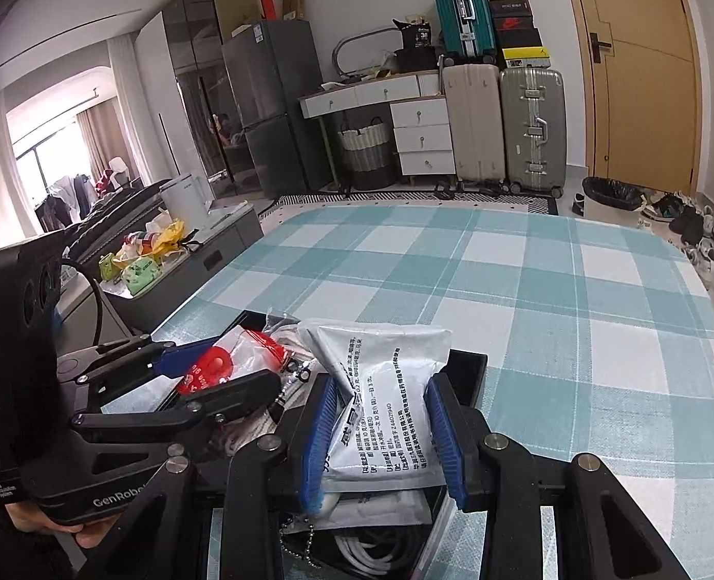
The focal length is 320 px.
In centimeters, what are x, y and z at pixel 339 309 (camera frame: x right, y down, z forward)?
(-1.8, 2.0, 32.8)

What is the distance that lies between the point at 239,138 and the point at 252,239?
71.83 inches

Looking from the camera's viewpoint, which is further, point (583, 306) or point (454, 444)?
point (583, 306)

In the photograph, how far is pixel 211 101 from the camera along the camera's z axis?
2.21m

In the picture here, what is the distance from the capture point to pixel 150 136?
8.534 feet

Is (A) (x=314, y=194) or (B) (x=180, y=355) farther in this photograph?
(A) (x=314, y=194)

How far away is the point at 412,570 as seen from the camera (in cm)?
7.5

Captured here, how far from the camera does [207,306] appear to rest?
40.1 cm

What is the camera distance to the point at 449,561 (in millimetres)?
118

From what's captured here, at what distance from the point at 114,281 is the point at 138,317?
1.035 ft

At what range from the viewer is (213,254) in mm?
969

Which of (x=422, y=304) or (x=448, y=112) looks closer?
(x=422, y=304)

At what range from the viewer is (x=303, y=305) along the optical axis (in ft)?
1.14

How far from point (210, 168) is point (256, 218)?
2.21 metres

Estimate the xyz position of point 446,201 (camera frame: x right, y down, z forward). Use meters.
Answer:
(0.487, -0.495, 1.647)

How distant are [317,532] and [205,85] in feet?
10.09

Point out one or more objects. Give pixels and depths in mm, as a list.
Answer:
- teal-and-white checked cloth [546,284]: 283 mm

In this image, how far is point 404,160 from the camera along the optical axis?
5.971 feet
